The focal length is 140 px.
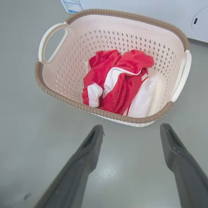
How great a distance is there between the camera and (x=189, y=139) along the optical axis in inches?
12.87

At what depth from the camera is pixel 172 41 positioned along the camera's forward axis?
28.0cm

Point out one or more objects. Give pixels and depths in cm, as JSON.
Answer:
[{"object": "basket", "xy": [117, 37], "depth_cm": 37.3}]

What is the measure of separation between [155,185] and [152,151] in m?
0.078

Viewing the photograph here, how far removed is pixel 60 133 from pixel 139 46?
32.5 cm

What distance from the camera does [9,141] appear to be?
0.475 m

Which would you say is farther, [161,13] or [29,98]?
[29,98]

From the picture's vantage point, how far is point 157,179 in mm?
326

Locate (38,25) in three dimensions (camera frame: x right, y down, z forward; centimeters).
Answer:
(-24.8, -30.0, 58.0)

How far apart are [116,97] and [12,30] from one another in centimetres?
55.6

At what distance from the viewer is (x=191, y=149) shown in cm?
32.0

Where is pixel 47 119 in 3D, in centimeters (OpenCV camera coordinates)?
(-16.7, 4.8, 45.7)

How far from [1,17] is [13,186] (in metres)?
0.670

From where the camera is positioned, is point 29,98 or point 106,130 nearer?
point 106,130

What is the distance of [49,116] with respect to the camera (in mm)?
458

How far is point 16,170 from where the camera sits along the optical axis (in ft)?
1.457

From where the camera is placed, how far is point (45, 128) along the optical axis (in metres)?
0.451

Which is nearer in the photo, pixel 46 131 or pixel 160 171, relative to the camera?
pixel 160 171
